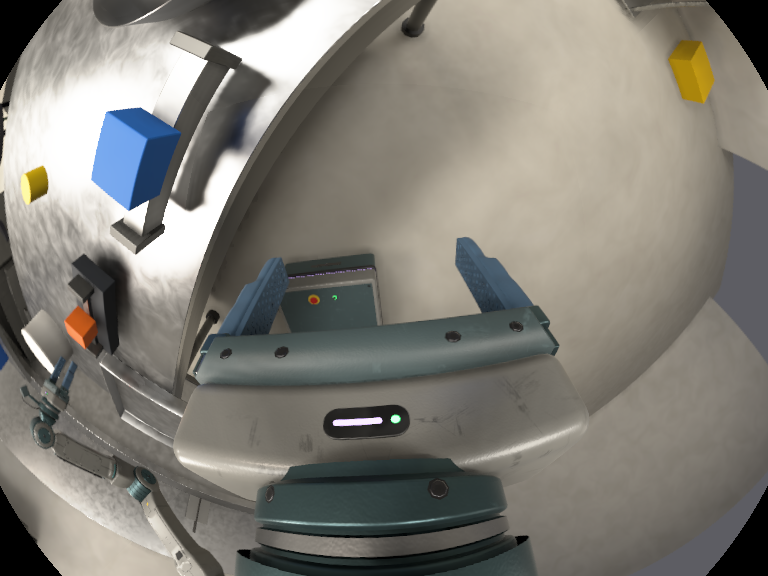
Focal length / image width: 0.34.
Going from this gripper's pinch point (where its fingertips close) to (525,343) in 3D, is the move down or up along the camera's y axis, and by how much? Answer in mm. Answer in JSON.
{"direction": "down", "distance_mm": 34}

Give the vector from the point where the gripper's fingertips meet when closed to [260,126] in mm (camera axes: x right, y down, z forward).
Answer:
(-146, -185, 95)

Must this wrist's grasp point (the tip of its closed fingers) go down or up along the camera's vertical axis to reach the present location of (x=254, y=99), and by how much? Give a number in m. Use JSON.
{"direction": "up", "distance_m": 0.216}

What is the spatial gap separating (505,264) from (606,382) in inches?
119.00

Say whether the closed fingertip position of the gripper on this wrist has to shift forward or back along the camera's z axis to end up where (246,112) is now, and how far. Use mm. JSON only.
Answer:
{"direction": "forward", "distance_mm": 81}

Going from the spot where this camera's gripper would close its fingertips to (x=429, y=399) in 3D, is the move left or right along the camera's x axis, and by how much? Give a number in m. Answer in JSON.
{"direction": "right", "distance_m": 0.020}

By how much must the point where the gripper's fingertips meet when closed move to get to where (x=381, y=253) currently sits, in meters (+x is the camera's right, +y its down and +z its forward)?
(-0.003, -0.148, 1.080)

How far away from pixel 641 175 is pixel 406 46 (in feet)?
5.348

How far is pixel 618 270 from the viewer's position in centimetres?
140.3

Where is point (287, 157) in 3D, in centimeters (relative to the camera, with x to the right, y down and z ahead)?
(-40.6, -54.9, 94.9)

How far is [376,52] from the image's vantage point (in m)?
0.722

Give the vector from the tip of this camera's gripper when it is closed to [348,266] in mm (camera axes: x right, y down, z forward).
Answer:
(-144, -75, 949)

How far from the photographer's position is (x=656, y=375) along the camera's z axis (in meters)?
2.460

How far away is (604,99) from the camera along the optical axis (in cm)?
75.8

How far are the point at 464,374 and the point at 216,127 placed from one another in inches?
15.07

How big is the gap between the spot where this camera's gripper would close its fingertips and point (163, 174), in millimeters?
251

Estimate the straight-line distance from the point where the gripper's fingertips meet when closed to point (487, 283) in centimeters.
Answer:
7.6

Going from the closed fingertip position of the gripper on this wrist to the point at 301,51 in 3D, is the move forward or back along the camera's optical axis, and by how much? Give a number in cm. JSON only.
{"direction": "forward", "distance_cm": 4.5}

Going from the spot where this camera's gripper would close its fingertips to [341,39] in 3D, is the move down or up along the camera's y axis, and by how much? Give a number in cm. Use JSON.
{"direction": "up", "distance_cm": 28.0}

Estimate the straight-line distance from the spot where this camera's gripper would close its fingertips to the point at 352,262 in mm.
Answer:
989
